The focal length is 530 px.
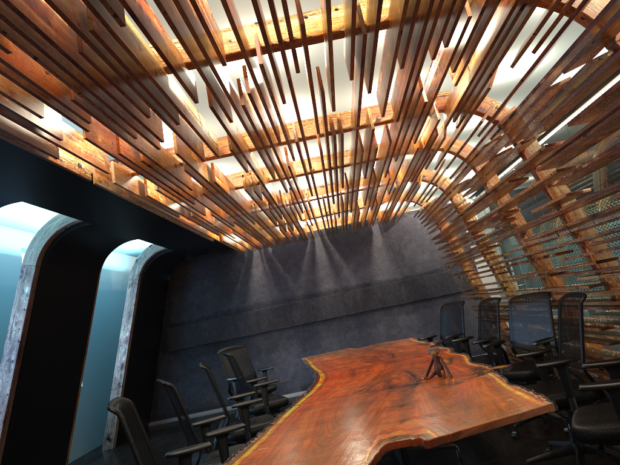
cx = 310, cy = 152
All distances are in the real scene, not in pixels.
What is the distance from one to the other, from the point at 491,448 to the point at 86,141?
14.6 ft

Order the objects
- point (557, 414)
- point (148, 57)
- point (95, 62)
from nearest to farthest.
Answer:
point (95, 62) → point (148, 57) → point (557, 414)

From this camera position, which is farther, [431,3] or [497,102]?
[497,102]

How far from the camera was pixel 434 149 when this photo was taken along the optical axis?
607cm

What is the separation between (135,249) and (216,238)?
155 inches

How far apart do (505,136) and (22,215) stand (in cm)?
649

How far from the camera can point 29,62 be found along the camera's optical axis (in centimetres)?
279

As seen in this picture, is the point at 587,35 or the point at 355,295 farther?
the point at 355,295

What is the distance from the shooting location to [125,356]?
9.16 meters

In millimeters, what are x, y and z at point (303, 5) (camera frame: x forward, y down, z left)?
(3792, -1055, 50)

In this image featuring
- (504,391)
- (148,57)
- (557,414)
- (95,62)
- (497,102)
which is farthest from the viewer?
(497,102)

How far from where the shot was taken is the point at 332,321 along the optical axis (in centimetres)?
1068

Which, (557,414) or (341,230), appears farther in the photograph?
(341,230)

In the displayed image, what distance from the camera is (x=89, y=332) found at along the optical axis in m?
7.76

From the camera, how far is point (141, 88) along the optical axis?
10.5 feet

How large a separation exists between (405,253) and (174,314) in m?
4.91

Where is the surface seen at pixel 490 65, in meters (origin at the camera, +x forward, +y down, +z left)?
(4.01, -0.66, -1.36)

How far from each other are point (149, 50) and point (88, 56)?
440mm

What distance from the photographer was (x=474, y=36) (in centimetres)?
342

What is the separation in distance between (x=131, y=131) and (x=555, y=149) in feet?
10.3

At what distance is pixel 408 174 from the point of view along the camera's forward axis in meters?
6.99

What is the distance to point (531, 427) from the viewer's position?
206 inches

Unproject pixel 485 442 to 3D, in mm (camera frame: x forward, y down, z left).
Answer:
(5065, 2761, -1678)
